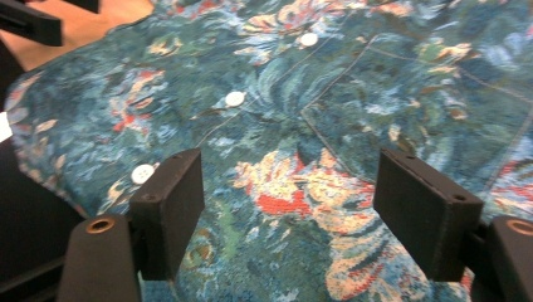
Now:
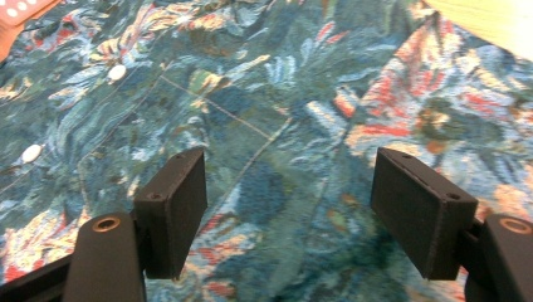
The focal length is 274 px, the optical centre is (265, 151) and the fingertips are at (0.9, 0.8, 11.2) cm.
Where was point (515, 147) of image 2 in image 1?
out of view
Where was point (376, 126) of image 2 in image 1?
out of view
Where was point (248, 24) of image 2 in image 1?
[428, 18]
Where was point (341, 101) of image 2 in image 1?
out of view
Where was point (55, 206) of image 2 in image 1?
[285, 148]
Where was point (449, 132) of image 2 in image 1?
out of view
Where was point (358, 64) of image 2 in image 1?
out of view
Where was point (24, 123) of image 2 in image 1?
[216, 72]
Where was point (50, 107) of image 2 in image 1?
[243, 61]
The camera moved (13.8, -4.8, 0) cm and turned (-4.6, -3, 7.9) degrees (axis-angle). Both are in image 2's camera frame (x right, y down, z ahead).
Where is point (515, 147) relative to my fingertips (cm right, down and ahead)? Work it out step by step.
In image 1: out of view, so can't triangulate
Depth by eye ≈ 10.8 cm
Right of the camera ≈ 10.0 cm
Down from the camera ≈ -0.2 cm
From the fingertips = (right, down, depth) − fingertips = (10.0, -0.2, 10.8) − (0.9, 0.8, 11.2) = (9.1, -1.0, -0.4) cm
Is that point where the fingertips would close? no
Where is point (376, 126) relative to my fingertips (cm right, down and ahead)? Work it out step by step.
In image 1: out of view, so can't triangulate
Depth by eye ≈ 12.1 cm
Right of the camera = (x − centre x) × depth / focal length = (376 − 265) × 12.1 / 274 = 4.9 cm
Down from the camera = (y − centre y) × depth / focal length = (126 − 151) × 12.1 / 274 = -1.1 cm
From the fingertips = (right, down, depth) − fingertips = (4.9, -1.1, 12.1) − (0.9, 0.8, 11.2) = (4.0, -1.9, 0.9) cm
Is that point where the fingertips would close? maybe
